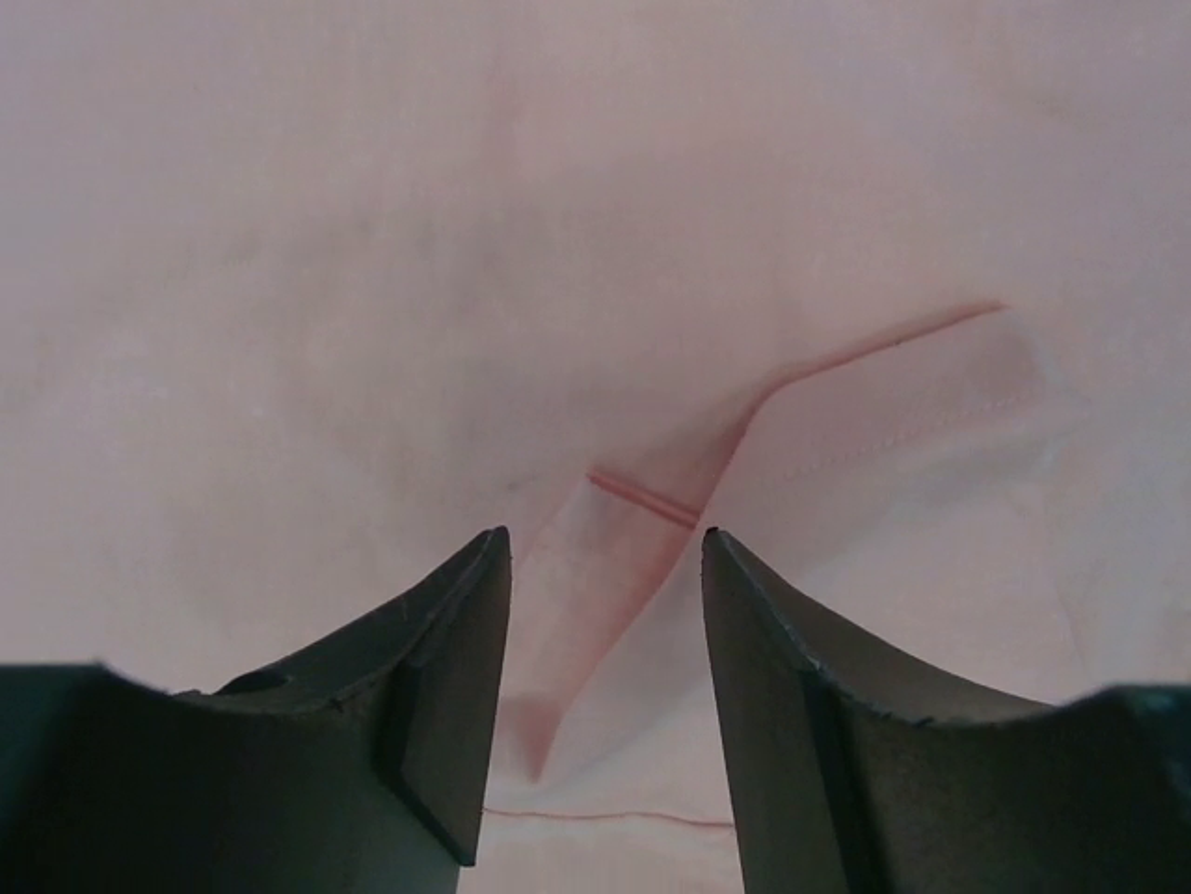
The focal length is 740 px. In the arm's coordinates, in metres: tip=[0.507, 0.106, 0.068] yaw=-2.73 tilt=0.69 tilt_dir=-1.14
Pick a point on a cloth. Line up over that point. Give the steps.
Cloth: pixel (374, 280)
Where the gripper would land: (609, 490)
Error right in the picture ≈ -0.059 m
Error up in the picture ≈ 0.055 m
Picture right, in the arm's axes = (cos(yaw), sin(yaw)) = (cos(-2.73), sin(-2.73)) = (-0.916, -0.400)
Picture up, in the arm's axes = (-sin(yaw), cos(yaw)) = (0.400, -0.916)
Move = error right × picture right + error up × picture up = -0.059 × (-0.916, -0.400) + 0.055 × (0.400, -0.916) = (0.076, -0.027) m
Goal = tip + move = (0.507, 0.106) + (0.076, -0.027) = (0.583, 0.079) m
Length of the move = √(0.076² + (-0.027)²) = 0.081 m
Lined up before moving (within 0.02 m)? 0.081 ≥ 0.02, so no
